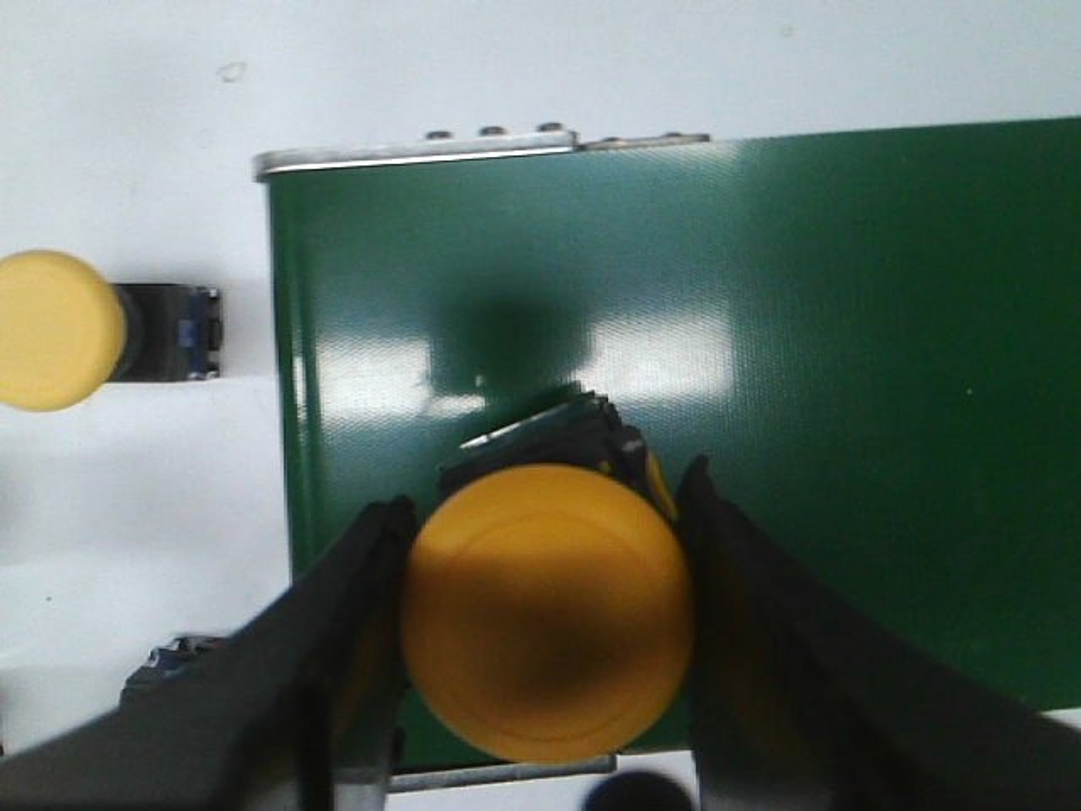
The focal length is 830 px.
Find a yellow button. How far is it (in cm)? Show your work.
Pixel: (549, 625)
Edge pixels: (546, 465), (546, 761)
Span in pixels = 761 - 465 = 296 px
True span ≈ 3.8 cm
Distance from the camera = focal length × true span / span in pixels = 830 × 3.8 / 296 = 10.7 cm
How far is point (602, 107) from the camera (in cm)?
27.3
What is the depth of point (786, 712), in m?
0.08
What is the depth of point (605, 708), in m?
0.10
